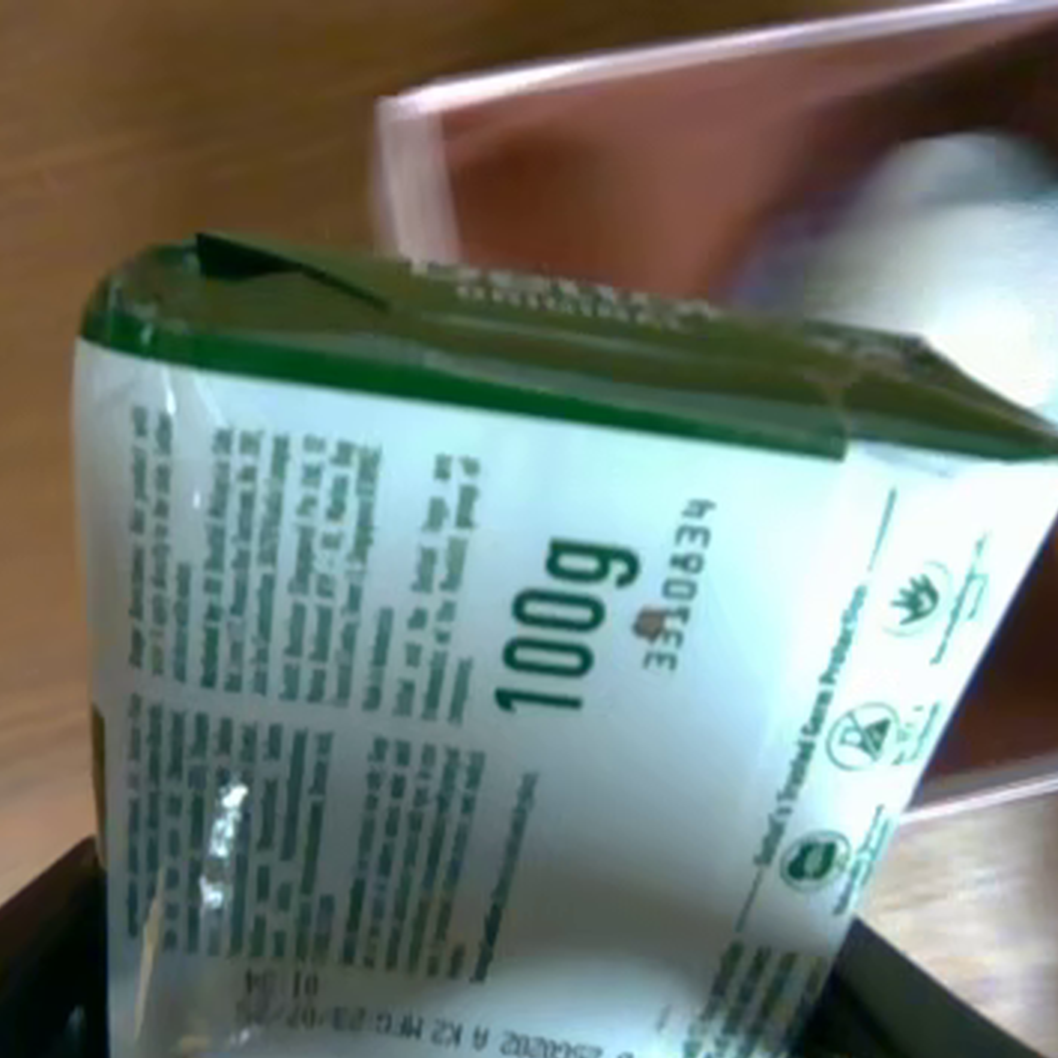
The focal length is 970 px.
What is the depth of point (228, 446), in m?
0.049
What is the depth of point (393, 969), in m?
0.063
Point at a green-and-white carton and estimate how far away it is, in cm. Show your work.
Location: (557, 548)
Edges: (94, 656), (978, 656)
Size in the image = 978 − 94 = 884 px
Physical size ≈ 4.9 cm
Distance from the camera = focal length × physical size ÷ size in the image = 970 × 4.9 ÷ 884 = 5.4 cm
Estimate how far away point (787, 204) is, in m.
0.306
